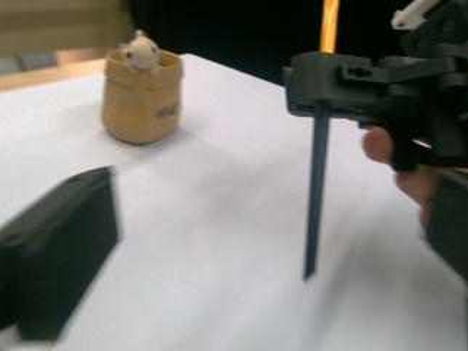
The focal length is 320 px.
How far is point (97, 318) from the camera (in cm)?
17.5
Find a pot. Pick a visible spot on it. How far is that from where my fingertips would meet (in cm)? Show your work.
Where the fingertips would meet: pixel (265, 196), depth ≈ 11.4 cm
Pot: pixel (142, 97), depth ≈ 29.8 cm
Forward = object depth - fingertip depth = 29.8 - 11.4 = 18.4 cm
Right of the fingertips ≈ -10.0 cm
Down from the fingertips ≈ -8.1 cm
Straight-line distance = √(forward² + right² + down²) = √(18.4² + (-10.0)² + (-8.1)²) = 22.5 cm
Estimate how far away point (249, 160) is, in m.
0.337
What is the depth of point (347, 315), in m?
0.203
